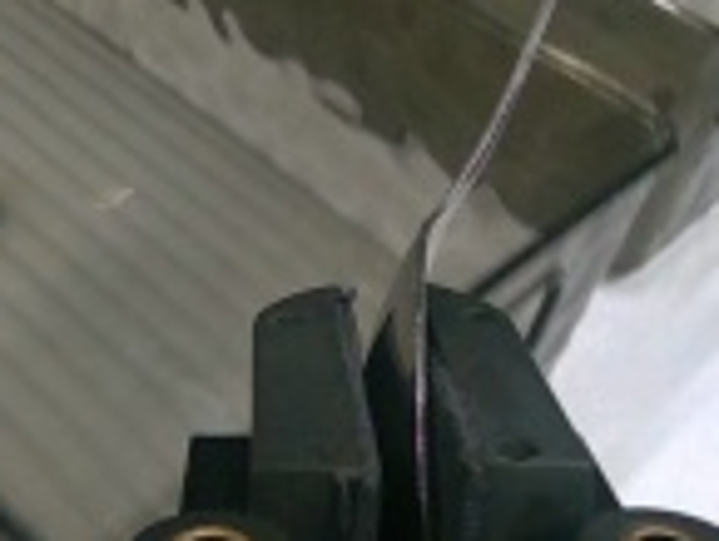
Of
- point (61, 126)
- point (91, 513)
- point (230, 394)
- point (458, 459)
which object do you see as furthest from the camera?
point (61, 126)

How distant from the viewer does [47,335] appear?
9.67 inches

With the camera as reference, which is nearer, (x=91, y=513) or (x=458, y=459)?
(x=458, y=459)

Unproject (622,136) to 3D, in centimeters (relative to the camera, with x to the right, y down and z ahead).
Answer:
(5.2, -2.7, 22.4)

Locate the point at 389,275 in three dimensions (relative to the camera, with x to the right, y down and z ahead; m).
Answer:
(0.007, 0.001, 0.282)

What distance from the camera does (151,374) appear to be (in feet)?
0.80

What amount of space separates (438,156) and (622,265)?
0.225 feet

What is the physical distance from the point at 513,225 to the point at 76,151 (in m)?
0.12

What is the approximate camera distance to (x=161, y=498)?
221 millimetres

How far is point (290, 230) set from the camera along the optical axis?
285mm

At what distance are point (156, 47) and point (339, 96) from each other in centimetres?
7.1

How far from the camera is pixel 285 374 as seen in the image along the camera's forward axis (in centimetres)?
9.3

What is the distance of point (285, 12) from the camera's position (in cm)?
27.5

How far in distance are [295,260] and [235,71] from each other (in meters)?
0.06

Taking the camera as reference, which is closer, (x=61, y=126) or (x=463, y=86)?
(x=463, y=86)

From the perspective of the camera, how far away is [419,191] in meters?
0.27

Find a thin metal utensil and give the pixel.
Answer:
(538,37)

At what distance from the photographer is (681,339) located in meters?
0.29
